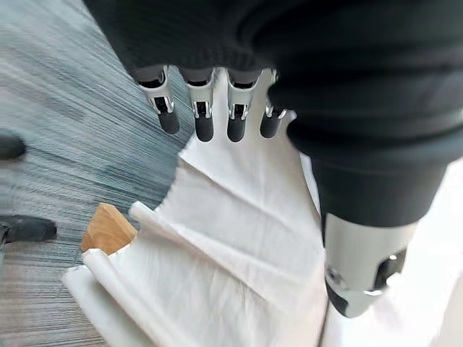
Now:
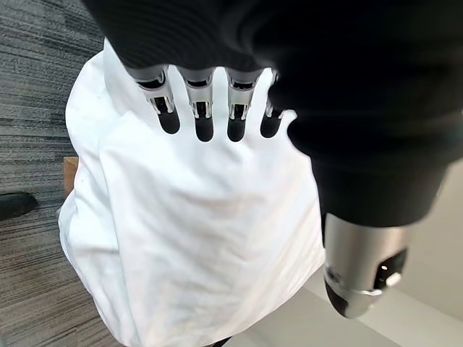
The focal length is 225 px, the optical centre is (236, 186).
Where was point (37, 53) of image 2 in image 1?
[120, 119]
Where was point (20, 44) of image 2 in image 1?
[110, 110]
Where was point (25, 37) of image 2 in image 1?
[116, 106]
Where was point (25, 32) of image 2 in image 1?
[118, 103]
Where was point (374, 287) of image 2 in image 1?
on the gripper
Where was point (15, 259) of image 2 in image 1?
[7, 288]
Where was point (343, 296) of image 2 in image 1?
on the gripper
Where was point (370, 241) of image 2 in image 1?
on the gripper
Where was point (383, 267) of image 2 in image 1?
on the gripper
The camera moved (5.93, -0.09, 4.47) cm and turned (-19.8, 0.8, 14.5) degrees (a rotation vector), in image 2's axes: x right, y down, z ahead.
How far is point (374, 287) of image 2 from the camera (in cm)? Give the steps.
Same point in image 1: it moves with the camera, so can't triangulate
Depth ≈ 7.2 cm
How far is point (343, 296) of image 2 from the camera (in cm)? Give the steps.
Same point in image 1: it moves with the camera, so can't triangulate
Depth ≈ 7.9 cm
